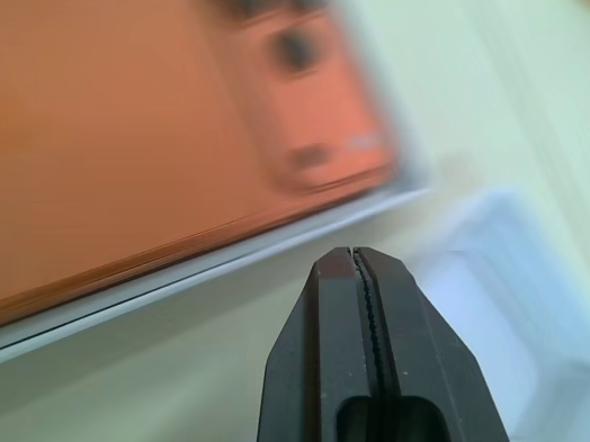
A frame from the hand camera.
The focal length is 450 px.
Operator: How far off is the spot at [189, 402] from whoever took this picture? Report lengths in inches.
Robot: 5 inches
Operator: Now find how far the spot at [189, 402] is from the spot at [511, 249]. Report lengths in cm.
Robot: 15 centimeters
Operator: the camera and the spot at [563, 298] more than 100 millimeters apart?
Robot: yep
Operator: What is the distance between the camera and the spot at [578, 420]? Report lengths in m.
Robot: 0.18 meters
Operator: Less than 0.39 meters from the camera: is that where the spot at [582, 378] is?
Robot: yep
